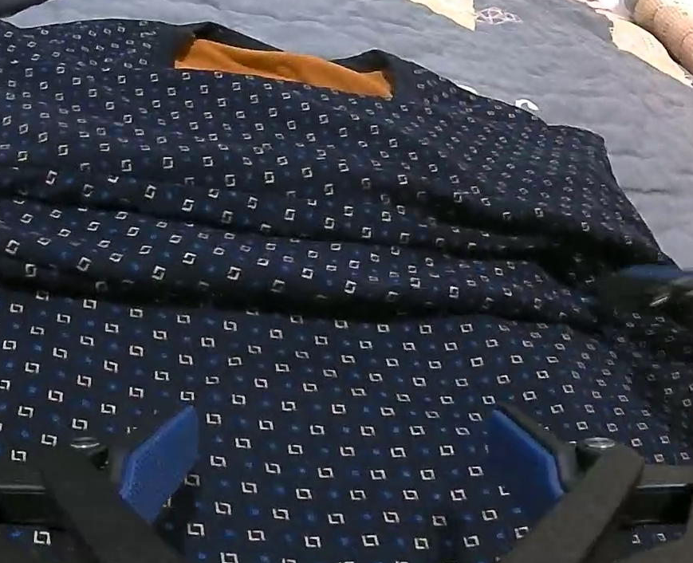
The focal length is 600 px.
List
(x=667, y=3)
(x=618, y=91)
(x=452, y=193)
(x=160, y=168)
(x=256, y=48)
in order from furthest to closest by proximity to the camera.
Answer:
1. (x=667, y=3)
2. (x=618, y=91)
3. (x=256, y=48)
4. (x=452, y=193)
5. (x=160, y=168)

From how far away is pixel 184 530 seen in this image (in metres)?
0.159

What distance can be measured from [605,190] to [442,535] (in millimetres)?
279

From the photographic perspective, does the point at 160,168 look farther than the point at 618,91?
No

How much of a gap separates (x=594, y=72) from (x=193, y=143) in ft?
2.100

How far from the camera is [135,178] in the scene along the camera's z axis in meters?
0.232

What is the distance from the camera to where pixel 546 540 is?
0.236ft

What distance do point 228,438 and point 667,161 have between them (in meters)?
0.546

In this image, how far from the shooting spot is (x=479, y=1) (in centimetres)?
82.4

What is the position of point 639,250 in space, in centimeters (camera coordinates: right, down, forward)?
(16.6, -1.7, 31.1)

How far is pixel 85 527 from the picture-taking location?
0.072 metres

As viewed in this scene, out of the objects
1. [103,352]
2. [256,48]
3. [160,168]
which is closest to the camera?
[103,352]

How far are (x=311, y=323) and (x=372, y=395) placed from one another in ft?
0.129

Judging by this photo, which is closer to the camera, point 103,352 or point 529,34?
point 103,352

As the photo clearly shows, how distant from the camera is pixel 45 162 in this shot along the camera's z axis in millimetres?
217

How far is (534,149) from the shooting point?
39.1cm

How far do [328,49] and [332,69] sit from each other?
0.090m

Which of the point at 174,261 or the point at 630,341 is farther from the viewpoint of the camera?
the point at 630,341

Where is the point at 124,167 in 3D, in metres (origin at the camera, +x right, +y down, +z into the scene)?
(-0.091, -0.046, 0.230)

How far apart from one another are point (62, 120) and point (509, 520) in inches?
9.67

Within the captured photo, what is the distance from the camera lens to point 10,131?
0.221 m

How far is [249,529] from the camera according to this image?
0.167m

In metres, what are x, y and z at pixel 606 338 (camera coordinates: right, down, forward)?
(0.134, 0.030, 0.287)
